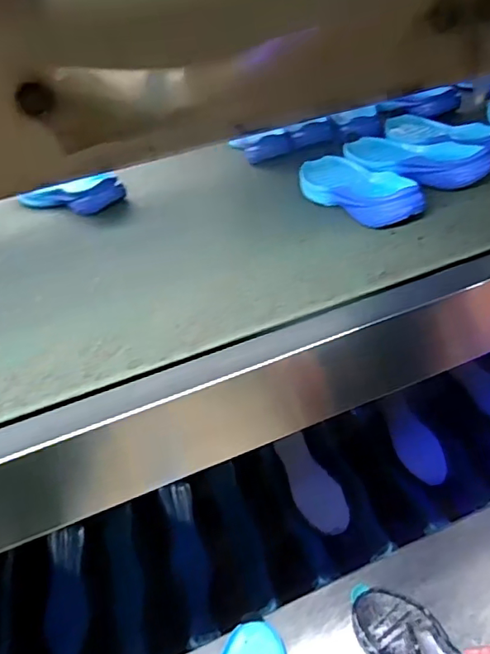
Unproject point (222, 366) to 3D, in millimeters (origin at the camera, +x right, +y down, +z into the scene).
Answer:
(-18, 37, 498)

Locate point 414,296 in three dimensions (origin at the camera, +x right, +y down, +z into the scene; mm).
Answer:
(176, -32, 524)

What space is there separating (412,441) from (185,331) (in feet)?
1.69

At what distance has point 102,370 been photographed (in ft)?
1.72

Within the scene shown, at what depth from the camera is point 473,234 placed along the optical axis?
1.878 feet

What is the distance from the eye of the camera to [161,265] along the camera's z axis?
2.319 ft

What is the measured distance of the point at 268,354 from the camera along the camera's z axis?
1.665ft

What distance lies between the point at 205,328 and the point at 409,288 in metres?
0.21

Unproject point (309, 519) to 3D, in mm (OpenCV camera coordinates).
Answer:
(105, 308, 822)

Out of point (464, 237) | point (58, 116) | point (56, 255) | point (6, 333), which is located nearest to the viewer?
point (58, 116)

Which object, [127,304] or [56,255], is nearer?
[127,304]

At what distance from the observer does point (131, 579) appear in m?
0.84

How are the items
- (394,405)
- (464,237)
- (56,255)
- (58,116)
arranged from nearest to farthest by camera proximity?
1. (58,116)
2. (464,237)
3. (56,255)
4. (394,405)

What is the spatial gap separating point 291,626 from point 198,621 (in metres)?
0.15

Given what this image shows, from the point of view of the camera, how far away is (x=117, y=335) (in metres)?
0.58

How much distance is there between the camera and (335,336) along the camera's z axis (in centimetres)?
52.2

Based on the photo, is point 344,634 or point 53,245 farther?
point 53,245

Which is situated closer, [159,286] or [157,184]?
[159,286]

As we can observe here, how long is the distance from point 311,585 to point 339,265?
48.2 centimetres

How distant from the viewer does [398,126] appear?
34.68 inches

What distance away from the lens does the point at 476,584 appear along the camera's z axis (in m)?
0.66

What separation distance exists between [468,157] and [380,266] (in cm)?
24.7

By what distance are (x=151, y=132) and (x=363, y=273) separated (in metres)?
0.35
